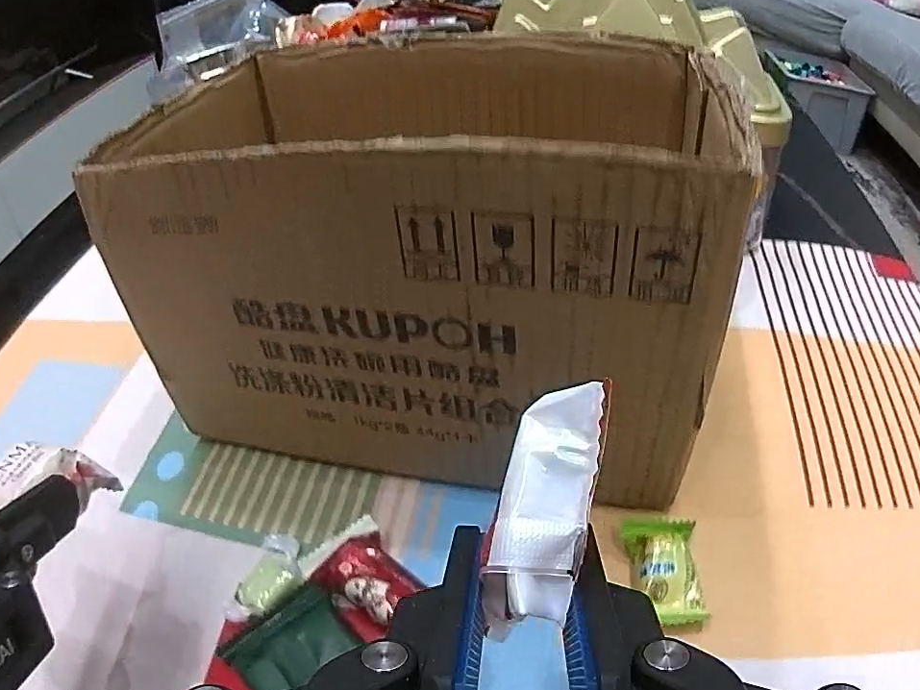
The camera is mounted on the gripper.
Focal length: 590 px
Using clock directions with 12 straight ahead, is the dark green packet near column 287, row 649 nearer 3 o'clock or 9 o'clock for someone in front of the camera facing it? 3 o'clock
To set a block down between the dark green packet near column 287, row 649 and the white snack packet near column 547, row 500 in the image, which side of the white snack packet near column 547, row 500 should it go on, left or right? left
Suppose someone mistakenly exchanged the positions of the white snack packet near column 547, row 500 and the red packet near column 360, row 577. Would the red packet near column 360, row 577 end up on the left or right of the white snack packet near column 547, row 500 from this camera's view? right
